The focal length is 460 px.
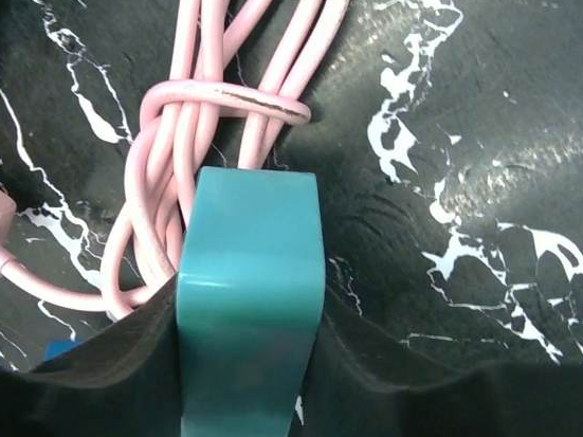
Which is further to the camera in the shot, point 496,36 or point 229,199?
point 496,36

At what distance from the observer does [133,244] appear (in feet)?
0.676

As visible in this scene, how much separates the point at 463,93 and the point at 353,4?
5.1cm

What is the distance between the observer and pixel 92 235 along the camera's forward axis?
213 millimetres

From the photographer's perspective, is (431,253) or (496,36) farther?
(431,253)

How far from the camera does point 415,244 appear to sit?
0.622ft

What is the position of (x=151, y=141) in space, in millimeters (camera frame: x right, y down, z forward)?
(-53, -29, 170)

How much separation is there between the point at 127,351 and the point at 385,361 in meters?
0.045

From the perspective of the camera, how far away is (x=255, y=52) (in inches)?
7.05

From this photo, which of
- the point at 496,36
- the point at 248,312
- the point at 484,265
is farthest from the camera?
the point at 484,265

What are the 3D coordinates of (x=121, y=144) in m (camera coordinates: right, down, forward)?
(-0.076, -0.033, 0.198)

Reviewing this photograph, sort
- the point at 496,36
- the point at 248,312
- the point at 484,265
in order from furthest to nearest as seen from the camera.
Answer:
the point at 484,265 > the point at 496,36 > the point at 248,312

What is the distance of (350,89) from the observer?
0.177m

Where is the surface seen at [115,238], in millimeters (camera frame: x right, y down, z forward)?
(-74, 8, 186)

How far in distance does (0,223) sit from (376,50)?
173 mm

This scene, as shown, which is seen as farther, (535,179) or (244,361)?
(535,179)

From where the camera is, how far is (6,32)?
0.193 meters

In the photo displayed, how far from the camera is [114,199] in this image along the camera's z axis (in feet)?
0.675

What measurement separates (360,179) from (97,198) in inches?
4.71

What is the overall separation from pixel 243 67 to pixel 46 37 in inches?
3.56

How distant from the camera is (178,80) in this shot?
16.3 centimetres

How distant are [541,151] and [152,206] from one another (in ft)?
0.475

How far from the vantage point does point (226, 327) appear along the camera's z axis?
0.333 ft
